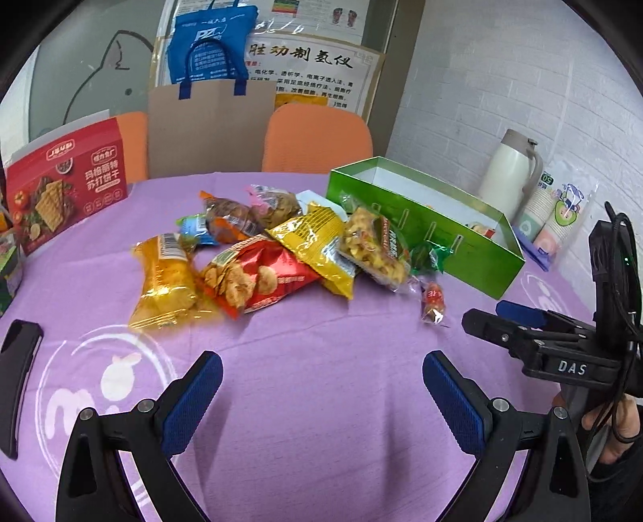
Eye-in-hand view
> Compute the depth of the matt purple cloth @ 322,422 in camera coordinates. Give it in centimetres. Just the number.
13.8
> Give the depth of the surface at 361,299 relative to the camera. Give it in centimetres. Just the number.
22.9
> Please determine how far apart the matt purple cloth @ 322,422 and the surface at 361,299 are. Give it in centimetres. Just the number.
12.1
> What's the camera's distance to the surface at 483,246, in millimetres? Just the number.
245
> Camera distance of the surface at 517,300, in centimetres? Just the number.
28.1
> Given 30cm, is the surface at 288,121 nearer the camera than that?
nope
